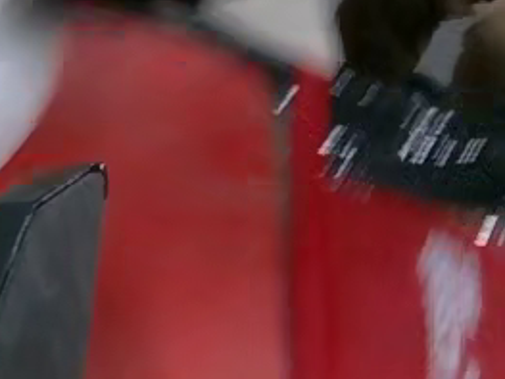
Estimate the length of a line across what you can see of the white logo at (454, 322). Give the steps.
True size ≈ 1.4 cm
Edge pixels: (427, 322), (479, 322)
Size in the image = 479 - 427 = 52 px
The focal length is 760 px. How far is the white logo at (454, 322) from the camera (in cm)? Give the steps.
Distance = focal length · true size / size in the image = 760 · 1.4 / 52 = 20.5 cm
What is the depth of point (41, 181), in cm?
9.0
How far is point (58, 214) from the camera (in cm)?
8.4
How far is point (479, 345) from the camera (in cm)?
19.6
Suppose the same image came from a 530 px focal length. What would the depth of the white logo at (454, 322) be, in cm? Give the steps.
Distance = focal length · true size / size in the image = 530 · 1.4 / 52 = 14.3 cm
